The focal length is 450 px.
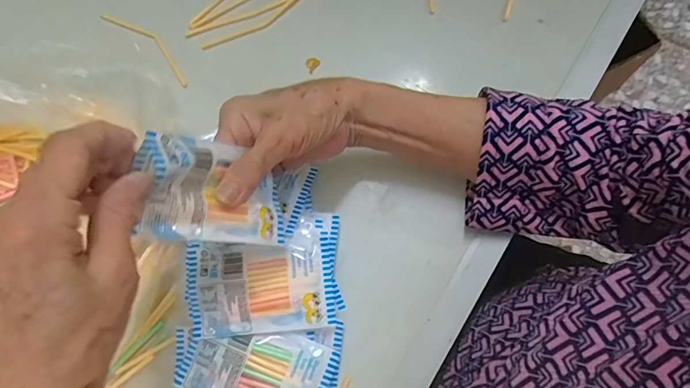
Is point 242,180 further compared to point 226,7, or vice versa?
point 226,7

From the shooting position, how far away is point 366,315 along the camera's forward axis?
0.357 metres

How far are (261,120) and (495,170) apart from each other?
0.168 meters

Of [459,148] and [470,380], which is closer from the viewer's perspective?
[459,148]

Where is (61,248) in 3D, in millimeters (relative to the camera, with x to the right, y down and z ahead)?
(-113, 22, 182)

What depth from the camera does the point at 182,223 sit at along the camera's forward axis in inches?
10.28

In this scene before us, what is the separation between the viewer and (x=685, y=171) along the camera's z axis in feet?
0.856

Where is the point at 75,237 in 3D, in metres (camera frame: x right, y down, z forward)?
(-0.111, 0.018, 0.187)

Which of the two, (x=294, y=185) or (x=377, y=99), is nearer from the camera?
(x=377, y=99)

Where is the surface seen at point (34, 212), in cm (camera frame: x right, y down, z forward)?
(-12.2, 0.7, 17.9)

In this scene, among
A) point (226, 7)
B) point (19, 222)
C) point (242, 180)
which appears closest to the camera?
point (19, 222)

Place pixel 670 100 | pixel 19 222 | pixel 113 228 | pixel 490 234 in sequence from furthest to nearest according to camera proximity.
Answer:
pixel 670 100, pixel 490 234, pixel 113 228, pixel 19 222

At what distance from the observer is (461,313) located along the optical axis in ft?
1.148

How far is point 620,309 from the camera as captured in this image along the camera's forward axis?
271 mm

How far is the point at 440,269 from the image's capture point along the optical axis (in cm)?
36.1

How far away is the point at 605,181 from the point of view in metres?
0.307

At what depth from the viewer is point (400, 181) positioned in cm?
37.8

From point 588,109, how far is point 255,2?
304 mm

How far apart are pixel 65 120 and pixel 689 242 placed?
433 millimetres

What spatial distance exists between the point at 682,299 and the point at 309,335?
233 millimetres

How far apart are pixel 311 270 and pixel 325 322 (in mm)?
39

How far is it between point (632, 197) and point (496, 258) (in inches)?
4.03

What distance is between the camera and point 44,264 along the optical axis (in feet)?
0.575
